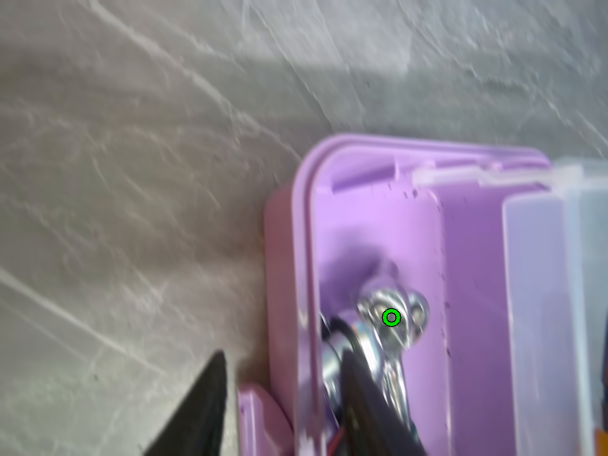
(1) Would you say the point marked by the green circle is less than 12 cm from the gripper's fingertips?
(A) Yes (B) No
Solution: (A)
